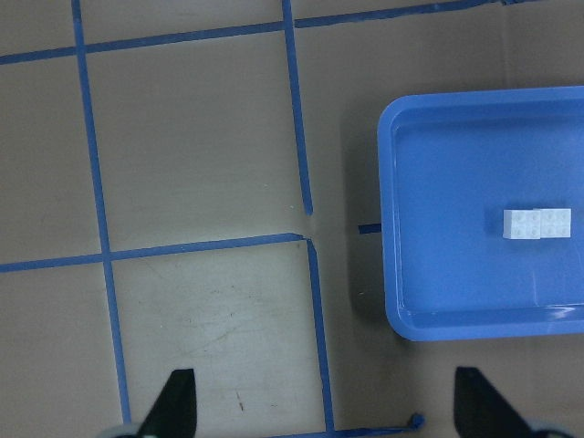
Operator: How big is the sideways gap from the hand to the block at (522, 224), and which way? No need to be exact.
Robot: Right: 24 centimetres.
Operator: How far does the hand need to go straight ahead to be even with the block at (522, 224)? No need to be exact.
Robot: Around 31 centimetres.
